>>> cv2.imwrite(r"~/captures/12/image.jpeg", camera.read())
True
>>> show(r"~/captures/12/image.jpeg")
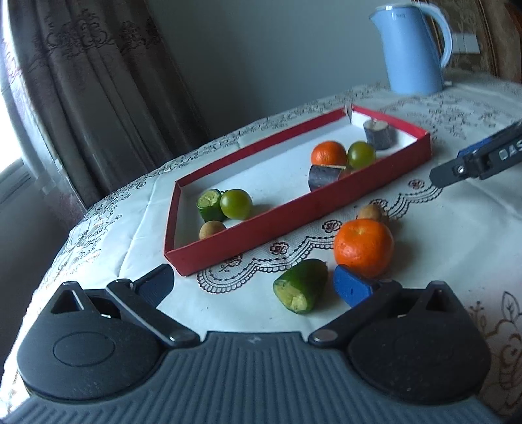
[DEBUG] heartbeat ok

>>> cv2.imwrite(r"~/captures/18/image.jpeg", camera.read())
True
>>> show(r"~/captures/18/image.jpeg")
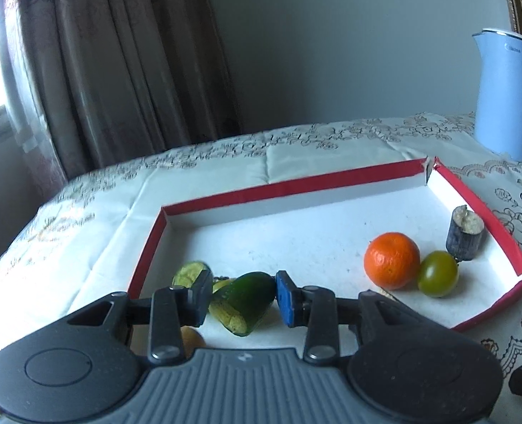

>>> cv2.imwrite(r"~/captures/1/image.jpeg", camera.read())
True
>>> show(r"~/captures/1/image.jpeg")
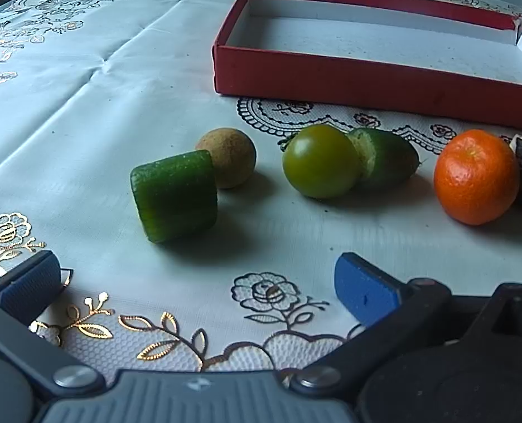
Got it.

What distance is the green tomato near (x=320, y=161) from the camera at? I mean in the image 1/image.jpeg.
18.1 cm

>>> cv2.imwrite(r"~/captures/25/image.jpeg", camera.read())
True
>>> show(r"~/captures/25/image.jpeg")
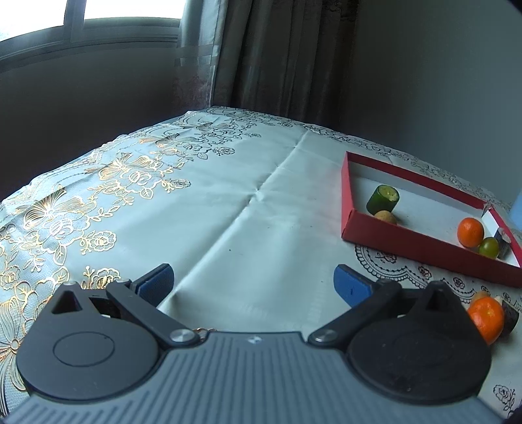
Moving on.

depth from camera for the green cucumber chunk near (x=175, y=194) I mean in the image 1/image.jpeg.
15.7 cm

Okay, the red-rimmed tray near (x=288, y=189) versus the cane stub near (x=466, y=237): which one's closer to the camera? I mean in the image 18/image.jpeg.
the cane stub

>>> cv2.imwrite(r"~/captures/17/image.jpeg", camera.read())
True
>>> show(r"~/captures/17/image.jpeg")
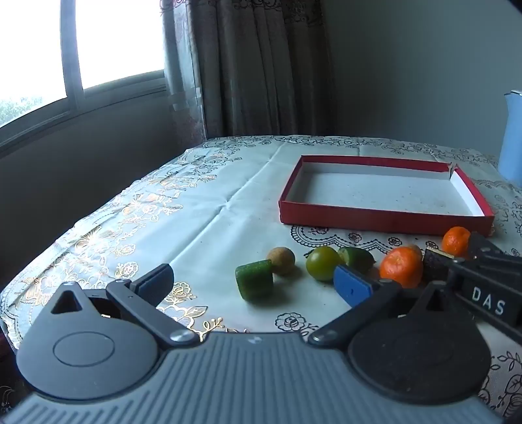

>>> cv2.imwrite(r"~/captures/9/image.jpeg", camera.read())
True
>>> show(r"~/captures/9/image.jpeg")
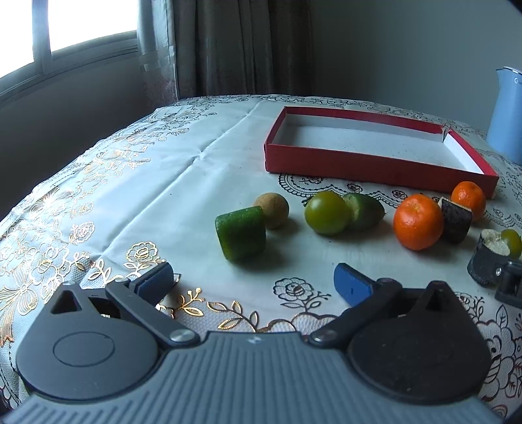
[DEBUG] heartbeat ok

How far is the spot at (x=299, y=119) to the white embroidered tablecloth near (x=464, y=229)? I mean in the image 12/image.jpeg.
43.9 cm

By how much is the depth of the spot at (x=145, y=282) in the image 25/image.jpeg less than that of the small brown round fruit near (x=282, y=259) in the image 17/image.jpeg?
13.3 cm

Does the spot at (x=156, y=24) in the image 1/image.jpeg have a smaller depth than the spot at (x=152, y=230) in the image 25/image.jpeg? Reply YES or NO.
NO

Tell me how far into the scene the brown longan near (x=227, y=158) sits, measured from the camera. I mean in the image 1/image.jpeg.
18.7 cm

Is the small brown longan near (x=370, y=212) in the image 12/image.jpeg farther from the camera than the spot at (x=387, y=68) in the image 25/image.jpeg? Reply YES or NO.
NO

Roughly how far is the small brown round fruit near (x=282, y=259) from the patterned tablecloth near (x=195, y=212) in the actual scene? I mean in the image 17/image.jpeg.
19.2 cm

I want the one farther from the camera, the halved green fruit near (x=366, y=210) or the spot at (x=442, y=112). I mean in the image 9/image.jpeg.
the spot at (x=442, y=112)

